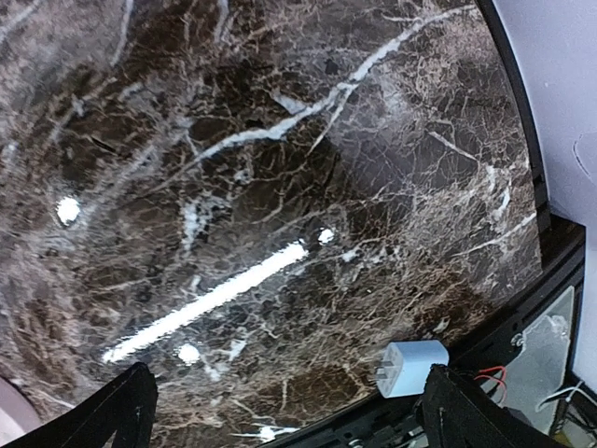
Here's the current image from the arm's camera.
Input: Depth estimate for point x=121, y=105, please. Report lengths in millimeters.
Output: 143 millimeters
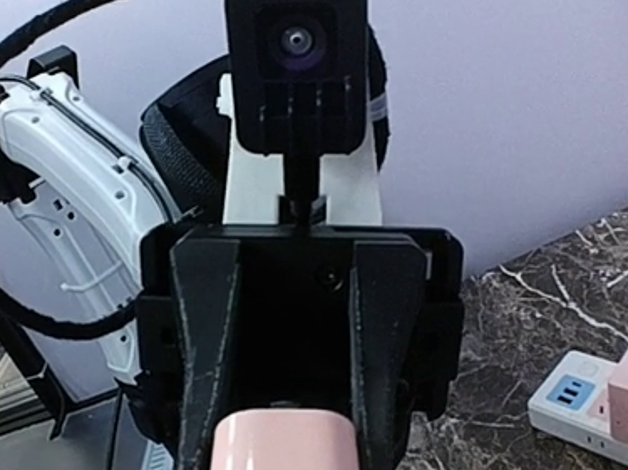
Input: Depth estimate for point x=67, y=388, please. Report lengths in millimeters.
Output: 765 millimeters
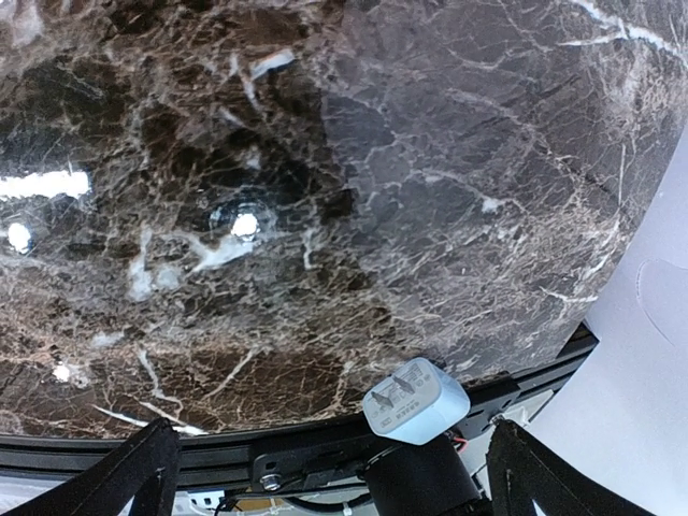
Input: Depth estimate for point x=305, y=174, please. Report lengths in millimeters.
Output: 99 millimeters
